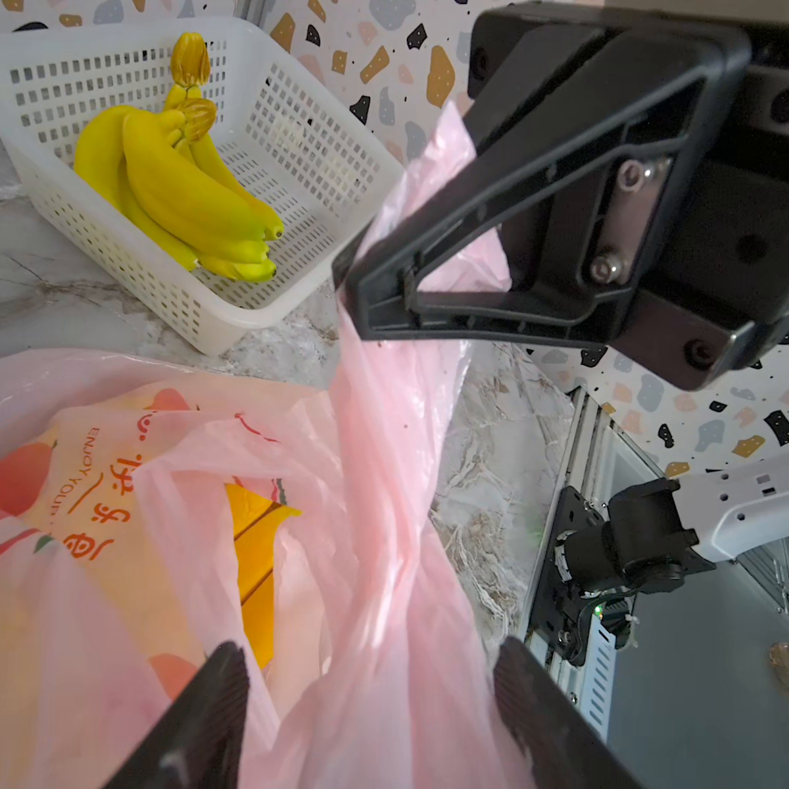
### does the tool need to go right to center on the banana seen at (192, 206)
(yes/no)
no

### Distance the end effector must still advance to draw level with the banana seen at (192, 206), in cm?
31.5 cm

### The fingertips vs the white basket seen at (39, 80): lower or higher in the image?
lower

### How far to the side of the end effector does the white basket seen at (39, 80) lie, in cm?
left by 25.0 cm

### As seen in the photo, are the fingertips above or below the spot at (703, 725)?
above

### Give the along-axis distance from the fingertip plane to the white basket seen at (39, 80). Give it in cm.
34.0 cm

